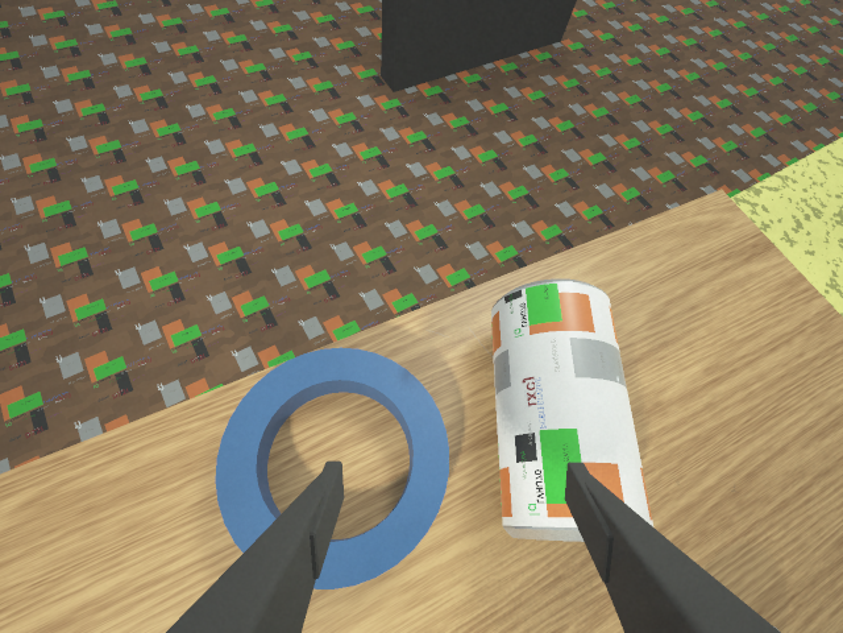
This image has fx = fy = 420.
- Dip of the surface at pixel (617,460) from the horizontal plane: 15°
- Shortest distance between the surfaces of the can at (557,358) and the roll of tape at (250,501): 1 inch
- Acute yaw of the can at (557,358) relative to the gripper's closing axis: 89°
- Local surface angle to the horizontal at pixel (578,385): 8°
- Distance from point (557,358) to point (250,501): 6 inches
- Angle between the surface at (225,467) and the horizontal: 0°
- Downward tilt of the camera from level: 64°
